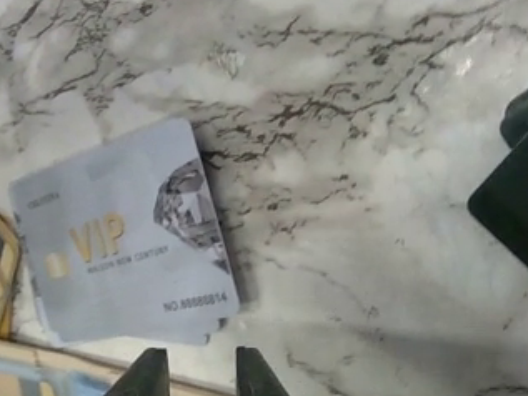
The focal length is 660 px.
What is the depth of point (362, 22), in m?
0.141
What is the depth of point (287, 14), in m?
0.152
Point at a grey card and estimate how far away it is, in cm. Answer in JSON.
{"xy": [117, 223], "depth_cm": 19.6}
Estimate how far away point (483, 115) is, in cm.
12.9
